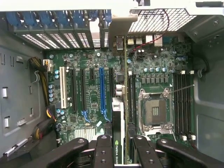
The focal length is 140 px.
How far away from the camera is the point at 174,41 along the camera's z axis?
302 mm

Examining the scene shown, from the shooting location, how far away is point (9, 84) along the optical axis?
0.185 m

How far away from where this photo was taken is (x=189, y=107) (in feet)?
1.016

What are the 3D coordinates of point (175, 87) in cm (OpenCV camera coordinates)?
(14.4, 0.4, 30.8)

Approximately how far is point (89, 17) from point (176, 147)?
0.595ft

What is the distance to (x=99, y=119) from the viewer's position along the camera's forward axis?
0.300 meters

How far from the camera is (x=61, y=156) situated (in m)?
0.081

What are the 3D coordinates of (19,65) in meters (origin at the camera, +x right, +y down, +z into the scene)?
(-0.141, -0.031, 0.207)

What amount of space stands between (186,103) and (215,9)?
19.7cm

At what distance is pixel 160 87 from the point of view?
30.8 cm

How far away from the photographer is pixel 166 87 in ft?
1.009

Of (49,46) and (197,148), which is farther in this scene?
(197,148)

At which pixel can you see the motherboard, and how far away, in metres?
(87, 104), 0.298 metres

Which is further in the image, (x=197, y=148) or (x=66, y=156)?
(x=197, y=148)

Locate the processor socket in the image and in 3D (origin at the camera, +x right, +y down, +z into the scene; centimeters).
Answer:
[154, 110], at (9.7, 5.5, 30.7)

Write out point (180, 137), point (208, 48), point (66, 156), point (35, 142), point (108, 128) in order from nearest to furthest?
point (66, 156) → point (108, 128) → point (35, 142) → point (208, 48) → point (180, 137)

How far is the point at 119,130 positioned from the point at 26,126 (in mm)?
170

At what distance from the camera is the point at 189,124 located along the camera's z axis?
310 millimetres

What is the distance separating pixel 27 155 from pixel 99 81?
0.582 ft

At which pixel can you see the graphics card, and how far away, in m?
(118,118), 0.133 m
